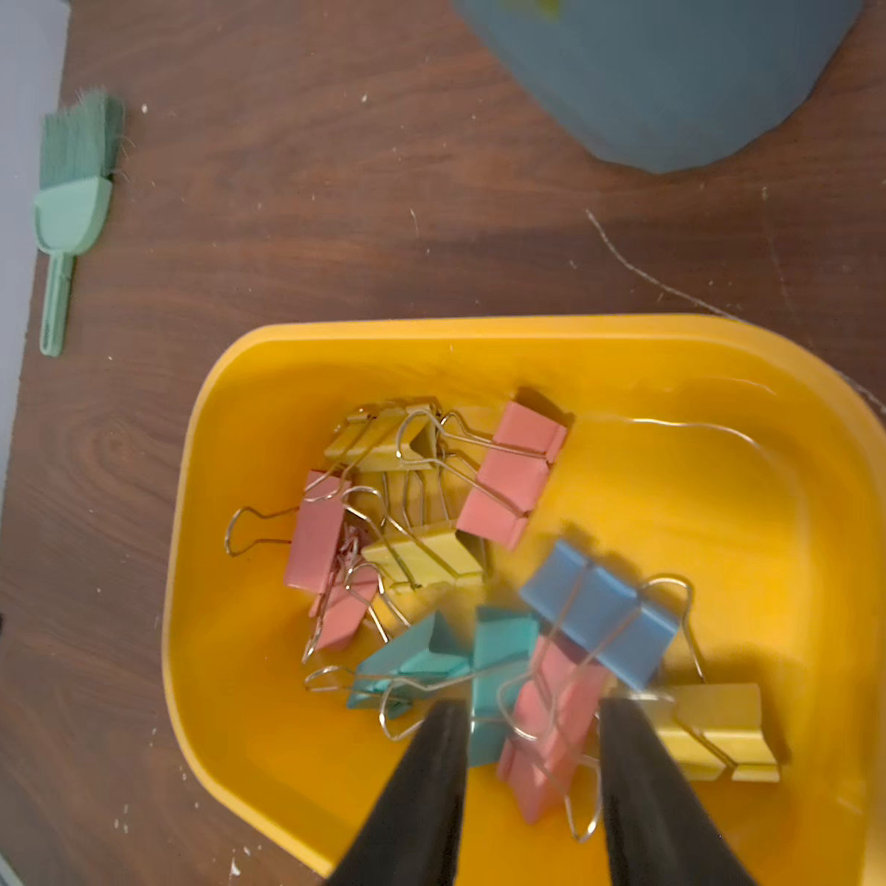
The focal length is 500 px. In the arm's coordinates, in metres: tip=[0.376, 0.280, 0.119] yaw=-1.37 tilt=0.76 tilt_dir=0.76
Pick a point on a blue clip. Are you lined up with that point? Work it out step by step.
Blue clip: pixel (608, 601)
Spot straight below the gripper: (626, 645)
Gap right in the picture ≈ -0.006 m
Gap up in the picture ≈ 0.014 m
Picture right, in the arm's axes = (cos(yaw), sin(yaw)) = (cos(-1.37), sin(-1.37)) = (0.199, -0.980)
Picture up, in the arm's axes = (-sin(yaw), cos(yaw)) = (0.980, 0.199)
Move = gap right · picture right + gap up · picture up = -0.006 · (0.199, -0.980) + 0.014 · (0.980, 0.199) = (0.013, 0.009) m
New position = tip + move = (0.376, 0.280) + (0.013, 0.009) = (0.389, 0.289) m
Length of the move = √(0.013² + 0.009²) = 0.016 m
Lined up (within 0.02 m)? 0.016 < 0.02, so yes
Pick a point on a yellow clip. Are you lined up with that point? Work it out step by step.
Yellow clip: pixel (706, 724)
Spot straight below the gripper: (626, 645)
Gap right in the picture ≈ 0.026 m
Gap up in the picture ≈ -0.019 m
Picture right, in the arm's axes = (cos(yaw), sin(yaw)) = (cos(-1.37), sin(-1.37)) = (0.199, -0.980)
Picture up, in the arm's axes = (-sin(yaw), cos(yaw)) = (0.980, 0.199)
Move = gap right · picture right + gap up · picture up = 0.026 · (0.199, -0.980) + (-0.019) · (0.980, 0.199) = (-0.013, -0.029) m
New position = tip + move = (0.376, 0.280) + (-0.013, -0.029) = (0.363, 0.251) m
Length of the move = √((-0.013)² + (-0.029)²) = 0.032 m
Lined up (within 0.02 m)? 0.032 ≥ 0.02, so no
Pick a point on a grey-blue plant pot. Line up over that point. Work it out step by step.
Grey-blue plant pot: pixel (667, 81)
Spot straight below the gripper: (626, 645)
Gap right in the picture ≈ 0.030 m
Gap up in the picture ≈ 0.141 m
Picture right, in the arm's axes = (cos(yaw), sin(yaw)) = (cos(-1.37), sin(-1.37)) = (0.199, -0.980)
Picture up, in the arm's axes = (-sin(yaw), cos(yaw)) = (0.980, 0.199)
Move = gap right · picture right + gap up · picture up = 0.030 · (0.199, -0.980) + 0.141 · (0.980, 0.199) = (0.144, -0.001) m
New position = tip + move = (0.376, 0.280) + (0.144, -0.001) = (0.520, 0.279) m
Length of the move = √(0.144² + (-0.001)²) = 0.144 m
Lined up already (within 0.02 m)? 0.144 ≥ 0.02, so no
